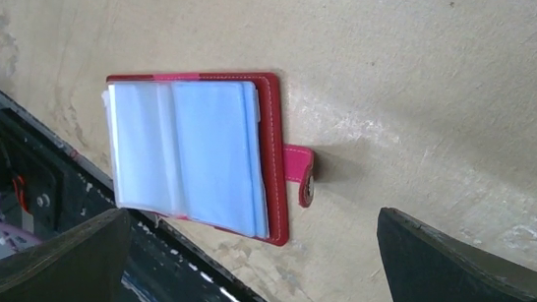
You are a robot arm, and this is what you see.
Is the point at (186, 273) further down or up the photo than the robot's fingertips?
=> down
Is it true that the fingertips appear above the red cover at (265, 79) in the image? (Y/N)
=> N
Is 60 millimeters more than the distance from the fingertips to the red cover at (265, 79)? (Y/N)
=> N
